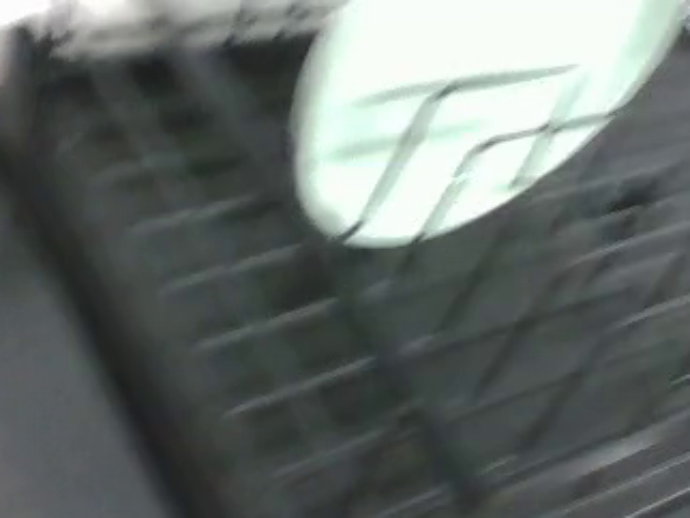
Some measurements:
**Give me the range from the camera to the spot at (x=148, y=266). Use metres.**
0.541 metres

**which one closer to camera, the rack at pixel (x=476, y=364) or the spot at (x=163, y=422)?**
the spot at (x=163, y=422)

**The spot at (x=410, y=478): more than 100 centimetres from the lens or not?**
no

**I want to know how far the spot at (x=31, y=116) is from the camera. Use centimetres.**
56.5 centimetres

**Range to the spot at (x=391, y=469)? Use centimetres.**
51.7 centimetres

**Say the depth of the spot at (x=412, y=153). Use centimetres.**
56.8 centimetres

